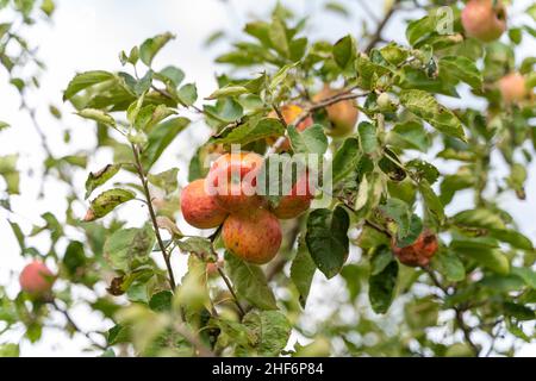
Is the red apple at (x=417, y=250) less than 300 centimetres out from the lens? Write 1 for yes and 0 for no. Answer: 1
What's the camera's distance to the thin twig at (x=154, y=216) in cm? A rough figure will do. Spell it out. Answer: One hundred twenty-four centimetres.
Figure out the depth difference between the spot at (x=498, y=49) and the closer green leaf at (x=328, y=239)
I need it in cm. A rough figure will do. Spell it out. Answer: Sixty-five centimetres.
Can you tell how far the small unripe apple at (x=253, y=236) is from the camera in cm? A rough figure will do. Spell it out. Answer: One hundred twenty-six centimetres.
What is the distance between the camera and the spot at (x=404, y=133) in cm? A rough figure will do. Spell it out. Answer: One hundred thirty-two centimetres.
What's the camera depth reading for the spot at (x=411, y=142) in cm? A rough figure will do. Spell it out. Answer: One hundred thirty-one centimetres.
